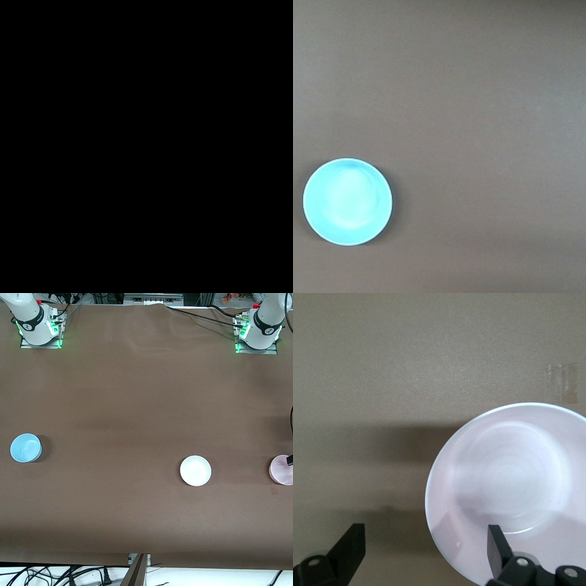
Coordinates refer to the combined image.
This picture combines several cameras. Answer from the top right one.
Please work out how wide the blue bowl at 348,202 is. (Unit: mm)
123 mm
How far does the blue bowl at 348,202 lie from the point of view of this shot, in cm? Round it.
Depth: 57 cm.
